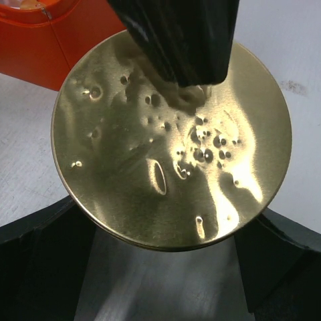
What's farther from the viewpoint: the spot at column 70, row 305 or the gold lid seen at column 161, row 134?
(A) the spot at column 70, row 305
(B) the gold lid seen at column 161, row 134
A
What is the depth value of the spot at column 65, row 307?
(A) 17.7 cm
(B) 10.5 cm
B
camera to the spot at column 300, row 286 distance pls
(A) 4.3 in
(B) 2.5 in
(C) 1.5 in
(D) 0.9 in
B
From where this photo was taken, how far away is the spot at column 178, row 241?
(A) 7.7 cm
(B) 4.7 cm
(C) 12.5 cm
A
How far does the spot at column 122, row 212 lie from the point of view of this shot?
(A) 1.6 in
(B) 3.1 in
B
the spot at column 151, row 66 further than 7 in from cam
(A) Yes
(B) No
B
